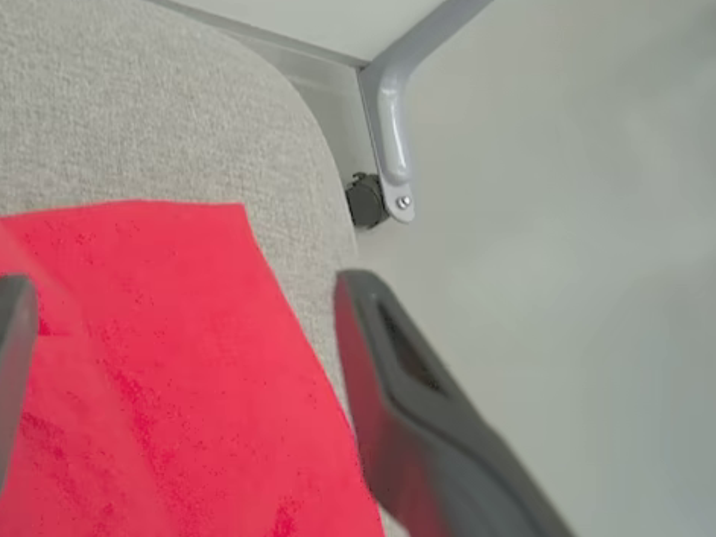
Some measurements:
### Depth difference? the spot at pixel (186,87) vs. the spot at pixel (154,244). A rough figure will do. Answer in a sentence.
The offset in depth of the spot at pixel (186,87) relative to the spot at pixel (154,244) is 70 millimetres.

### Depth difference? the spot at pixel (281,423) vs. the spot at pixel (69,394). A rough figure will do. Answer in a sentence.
The offset in depth of the spot at pixel (281,423) relative to the spot at pixel (69,394) is 60 millimetres.

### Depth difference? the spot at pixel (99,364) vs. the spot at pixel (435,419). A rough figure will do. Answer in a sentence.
The offset in depth of the spot at pixel (99,364) relative to the spot at pixel (435,419) is 120 millimetres.

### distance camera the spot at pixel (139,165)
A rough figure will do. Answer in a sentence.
The camera is separated from the spot at pixel (139,165) by 276 millimetres.

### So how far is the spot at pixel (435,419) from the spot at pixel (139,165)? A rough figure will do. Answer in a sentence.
The direct distance between the spot at pixel (435,419) and the spot at pixel (139,165) works out to 219 millimetres.

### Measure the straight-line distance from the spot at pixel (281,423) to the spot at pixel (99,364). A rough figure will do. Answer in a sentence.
The direct distance between the spot at pixel (281,423) and the spot at pixel (99,364) works out to 71 millimetres.

